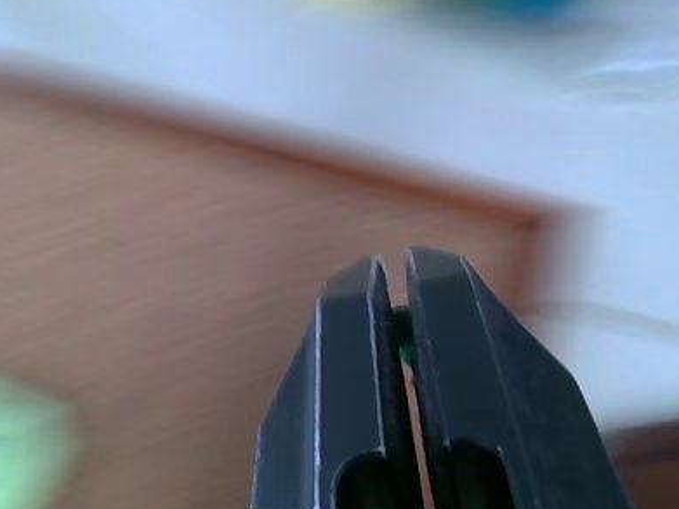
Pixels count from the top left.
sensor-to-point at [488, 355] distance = 7.3 cm
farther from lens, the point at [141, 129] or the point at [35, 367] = the point at [141, 129]
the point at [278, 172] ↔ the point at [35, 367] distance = 11.4 cm
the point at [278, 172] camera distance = 26.9 cm
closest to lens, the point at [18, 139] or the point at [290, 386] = the point at [290, 386]
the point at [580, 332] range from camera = 23.8 cm
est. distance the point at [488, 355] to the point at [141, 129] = 23.7 cm
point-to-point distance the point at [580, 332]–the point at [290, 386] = 18.6 cm
